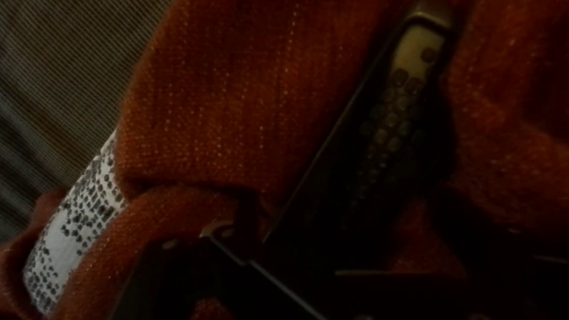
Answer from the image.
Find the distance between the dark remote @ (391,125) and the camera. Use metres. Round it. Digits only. 0.15
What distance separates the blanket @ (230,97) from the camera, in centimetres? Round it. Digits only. 16
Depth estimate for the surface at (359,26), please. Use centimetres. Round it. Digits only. 15
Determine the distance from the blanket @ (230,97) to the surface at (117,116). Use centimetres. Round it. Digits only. 30
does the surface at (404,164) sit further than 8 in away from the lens no
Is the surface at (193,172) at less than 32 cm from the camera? yes
